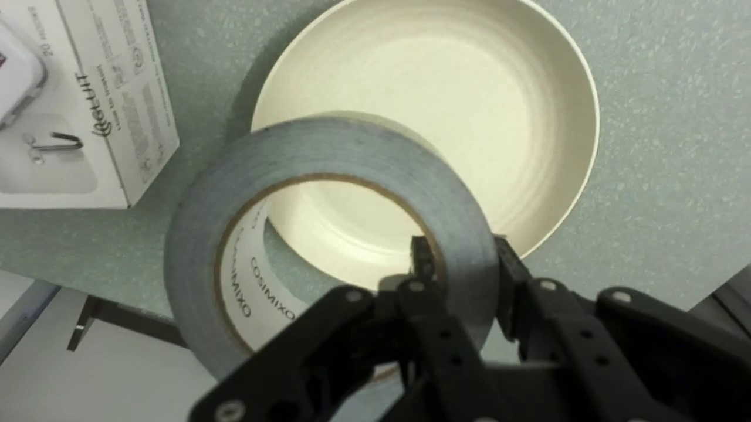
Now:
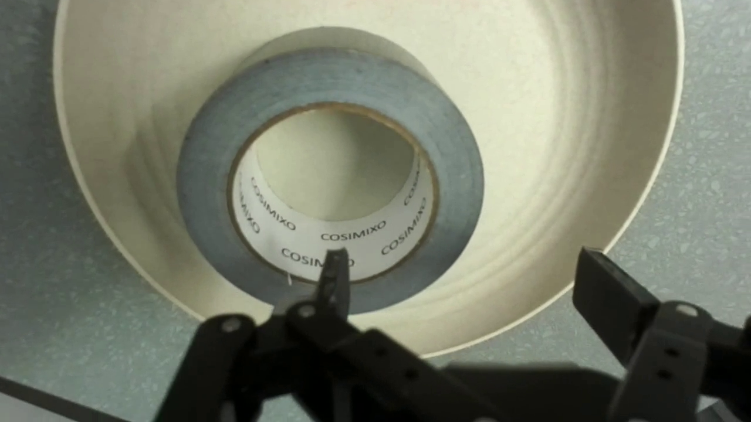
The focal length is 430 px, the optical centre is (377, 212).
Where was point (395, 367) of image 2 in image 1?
on the gripper
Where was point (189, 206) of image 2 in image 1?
moved
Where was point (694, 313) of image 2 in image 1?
on the gripper
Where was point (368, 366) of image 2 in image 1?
on the gripper
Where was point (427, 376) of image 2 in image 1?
on the gripper
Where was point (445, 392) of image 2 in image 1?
on the gripper
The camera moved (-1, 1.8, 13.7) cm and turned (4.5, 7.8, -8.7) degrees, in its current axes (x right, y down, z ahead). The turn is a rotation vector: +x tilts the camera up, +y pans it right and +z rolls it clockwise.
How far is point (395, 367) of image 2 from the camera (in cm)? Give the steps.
Match in image 1: it moves with the camera, so can't triangulate
Depth ~ 8.7 cm
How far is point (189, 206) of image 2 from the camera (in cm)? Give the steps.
Match in image 1: it moved, so can't triangulate
Depth ~ 16.2 cm
